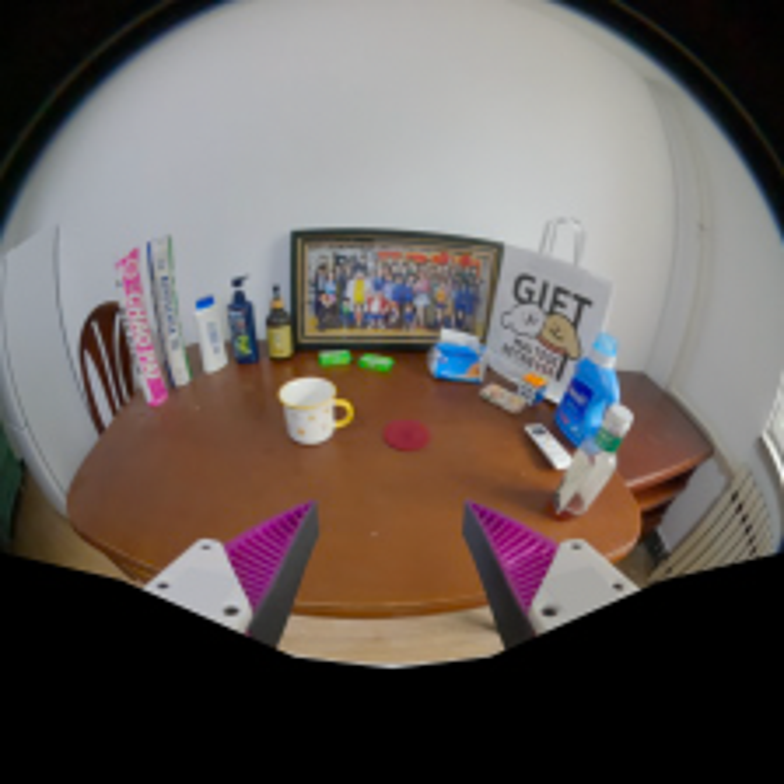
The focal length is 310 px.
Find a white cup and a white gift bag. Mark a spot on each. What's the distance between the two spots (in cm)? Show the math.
White cup: at (302, 421), depth ≈ 47.8 cm
White gift bag: at (547, 313), depth ≈ 63.7 cm
Gap across the image ≈ 55.8 cm
Depth gap = 63.7 - 47.8 = 15.9 cm
Total distance = √(gap across the image² + depth gap²) = √(55.8² + 15.9²) = 58.0 cm
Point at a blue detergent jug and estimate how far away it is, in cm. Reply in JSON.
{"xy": [593, 386], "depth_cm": 49.4}
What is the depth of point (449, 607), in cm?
30.5
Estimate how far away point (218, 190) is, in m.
0.596
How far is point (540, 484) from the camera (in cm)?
46.3
